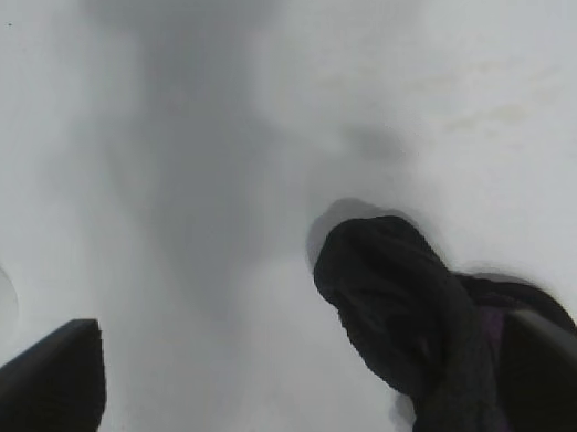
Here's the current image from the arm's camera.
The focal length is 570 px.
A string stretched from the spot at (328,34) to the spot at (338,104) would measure 31mm.
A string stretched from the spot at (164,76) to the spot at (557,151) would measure 177mm.
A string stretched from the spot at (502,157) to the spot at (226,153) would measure 118mm.
